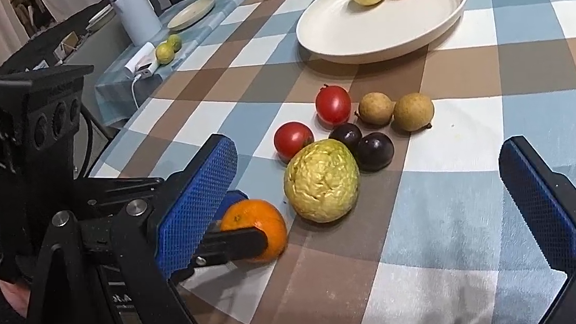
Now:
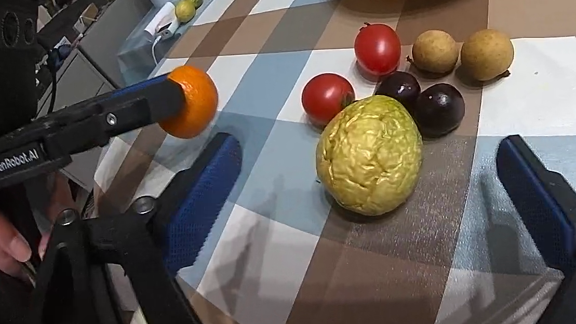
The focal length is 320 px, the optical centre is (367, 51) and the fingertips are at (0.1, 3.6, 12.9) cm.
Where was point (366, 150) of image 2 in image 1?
[318, 174]
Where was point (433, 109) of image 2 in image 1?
[369, 150]
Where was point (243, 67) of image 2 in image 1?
[224, 112]
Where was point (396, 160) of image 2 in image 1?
[338, 182]
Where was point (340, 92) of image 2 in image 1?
[303, 136]
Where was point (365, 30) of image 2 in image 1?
[324, 90]
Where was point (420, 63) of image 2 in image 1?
[364, 117]
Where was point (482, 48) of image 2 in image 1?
[408, 107]
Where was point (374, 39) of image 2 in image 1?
[331, 98]
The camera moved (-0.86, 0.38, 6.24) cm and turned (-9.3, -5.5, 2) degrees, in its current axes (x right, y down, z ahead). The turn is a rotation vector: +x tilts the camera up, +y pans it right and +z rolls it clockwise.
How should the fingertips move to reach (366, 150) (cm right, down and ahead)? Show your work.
In image 1: (318, 174)
Lens distortion: too large to triangulate
Depth: about 11.7 cm
Right of the camera: about 0.0 cm
Down from the camera: about 3.8 cm
From the fingertips = (right, down, depth) - fingertips = (0.0, 3.8, 11.7) - (0.1, 3.6, 12.9) = (-0.1, 0.2, -1.2) cm
Between the fingers? yes
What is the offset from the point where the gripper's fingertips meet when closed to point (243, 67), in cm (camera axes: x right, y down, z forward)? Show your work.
In image 1: (224, 112)
Lens distortion: too large to triangulate
Depth: about 28.2 cm
Right of the camera: about -11.6 cm
Down from the camera: about 1.5 cm
From the fingertips = (right, down, depth) - fingertips = (-11.6, 1.5, 28.2) - (0.1, 3.6, 12.9) = (-11.7, -2.1, 15.3) cm
Between the fingers? no
